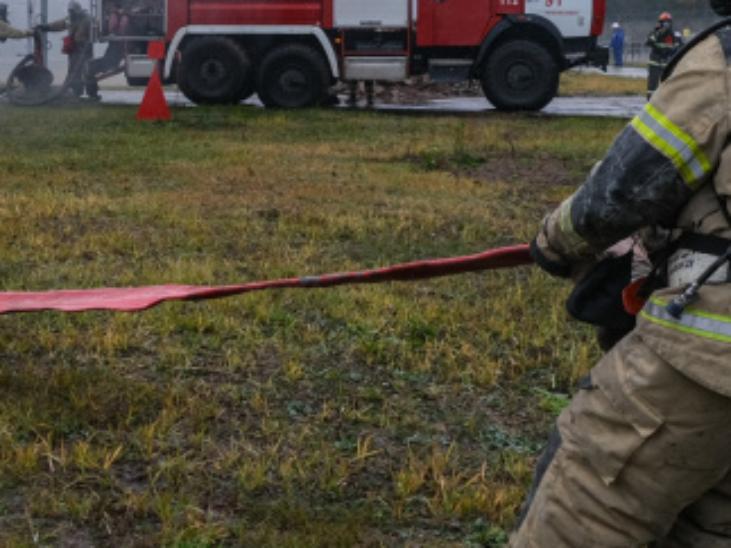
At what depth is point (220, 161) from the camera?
35.6 feet

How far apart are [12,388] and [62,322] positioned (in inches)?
34.8

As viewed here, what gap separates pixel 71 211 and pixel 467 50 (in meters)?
10.9

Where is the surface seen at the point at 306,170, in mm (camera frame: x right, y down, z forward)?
(-521, -905, 10374)

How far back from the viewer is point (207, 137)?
43.3 feet

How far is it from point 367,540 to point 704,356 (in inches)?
48.6

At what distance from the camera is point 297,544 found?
3.06m

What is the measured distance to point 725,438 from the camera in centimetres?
234

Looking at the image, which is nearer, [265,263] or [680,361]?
[680,361]

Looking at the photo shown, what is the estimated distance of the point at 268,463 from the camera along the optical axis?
11.8 feet

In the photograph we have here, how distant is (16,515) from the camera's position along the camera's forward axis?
3113 millimetres

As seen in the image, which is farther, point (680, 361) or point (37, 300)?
point (37, 300)

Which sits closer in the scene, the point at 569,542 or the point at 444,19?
the point at 569,542

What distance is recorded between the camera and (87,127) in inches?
552

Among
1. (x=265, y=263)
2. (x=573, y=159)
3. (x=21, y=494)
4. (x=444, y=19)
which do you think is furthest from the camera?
(x=444, y=19)

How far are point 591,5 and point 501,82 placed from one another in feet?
5.76

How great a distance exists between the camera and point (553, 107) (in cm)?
1948

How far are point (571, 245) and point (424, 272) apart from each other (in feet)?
3.37

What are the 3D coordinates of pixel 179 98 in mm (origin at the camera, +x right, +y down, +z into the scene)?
(-3443, -3256, 21687)

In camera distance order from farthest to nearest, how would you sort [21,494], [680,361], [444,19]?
[444,19]
[21,494]
[680,361]

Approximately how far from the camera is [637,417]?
91.7 inches

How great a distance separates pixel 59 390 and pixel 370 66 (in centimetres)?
1417

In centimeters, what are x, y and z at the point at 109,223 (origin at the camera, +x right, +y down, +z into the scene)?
(-161, -32, 736)
